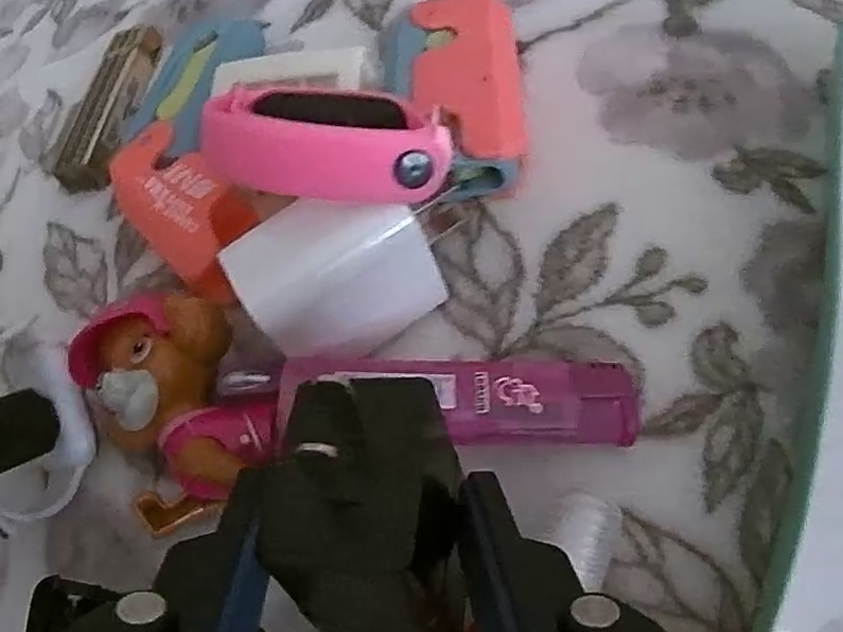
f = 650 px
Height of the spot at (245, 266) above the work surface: 4.0 centimeters.
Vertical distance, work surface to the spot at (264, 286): 4.0 centimeters.
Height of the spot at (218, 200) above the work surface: 2.0 centimeters.
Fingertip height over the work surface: 2.4 centimeters.
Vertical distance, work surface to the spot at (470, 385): 1.8 centimeters.
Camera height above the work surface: 15.1 centimeters.
